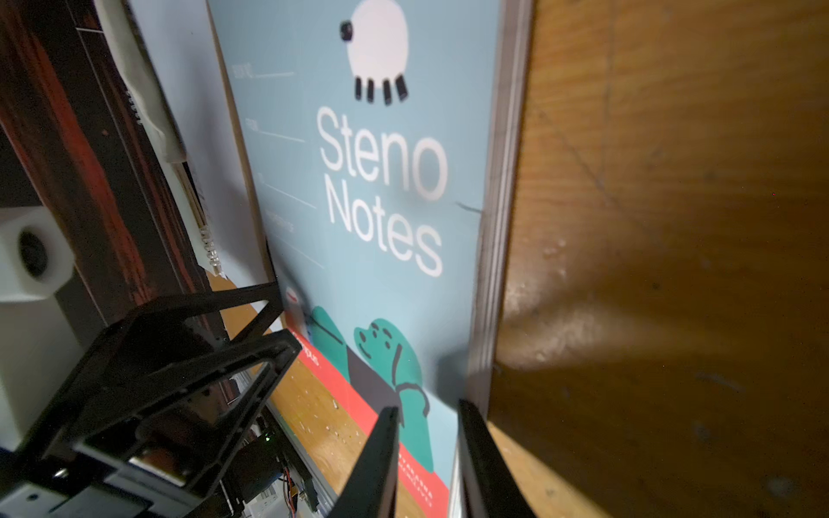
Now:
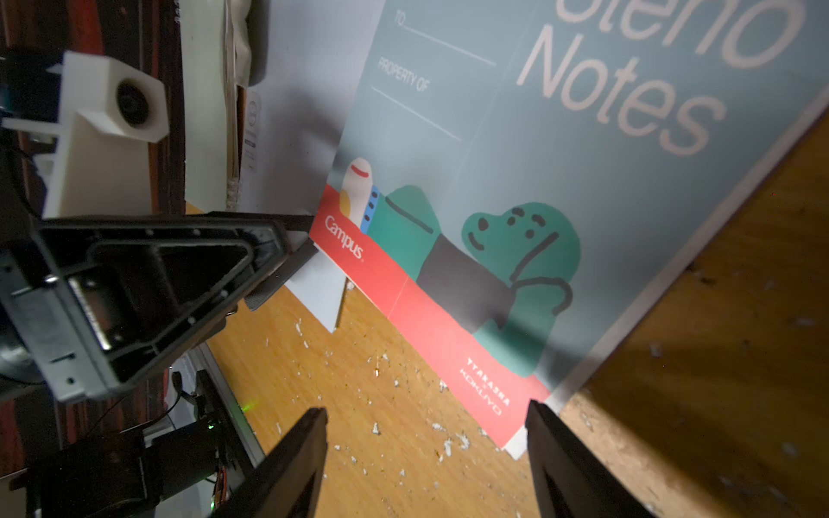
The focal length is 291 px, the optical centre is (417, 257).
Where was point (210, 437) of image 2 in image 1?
[268, 449]
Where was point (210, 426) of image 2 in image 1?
[267, 438]
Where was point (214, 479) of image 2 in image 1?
[284, 479]
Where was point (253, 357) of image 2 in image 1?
hidden
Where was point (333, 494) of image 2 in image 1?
[340, 470]
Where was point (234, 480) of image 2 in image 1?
[294, 480]
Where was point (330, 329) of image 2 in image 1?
hidden
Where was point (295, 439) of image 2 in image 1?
on the gripper
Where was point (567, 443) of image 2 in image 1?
on the gripper
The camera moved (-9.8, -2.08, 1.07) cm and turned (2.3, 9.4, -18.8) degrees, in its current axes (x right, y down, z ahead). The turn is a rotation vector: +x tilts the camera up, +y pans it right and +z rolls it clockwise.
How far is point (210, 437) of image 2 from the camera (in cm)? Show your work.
In image 1: (268, 449)
Lens distortion: small, but non-square pixels can throw off triangulation
Estimated depth ≈ 33.9 cm
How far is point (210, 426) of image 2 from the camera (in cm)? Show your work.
In image 1: (267, 438)
Lens distortion: small, but non-square pixels can throw off triangulation
Estimated depth ≈ 34.5 cm
